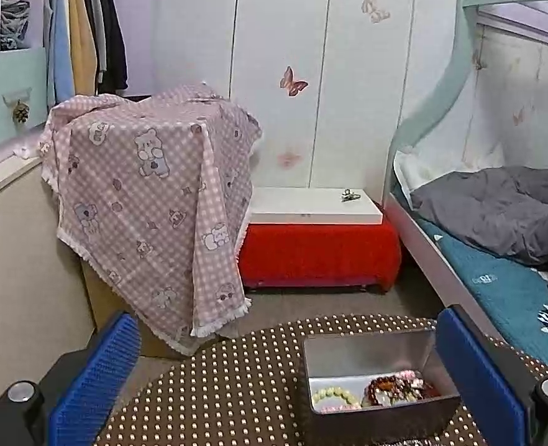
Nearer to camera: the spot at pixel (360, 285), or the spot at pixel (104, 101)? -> The spot at pixel (104, 101).
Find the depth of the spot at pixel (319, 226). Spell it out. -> One hundred fifty-five centimetres.
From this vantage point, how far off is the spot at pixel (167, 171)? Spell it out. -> Ninety-eight centimetres.
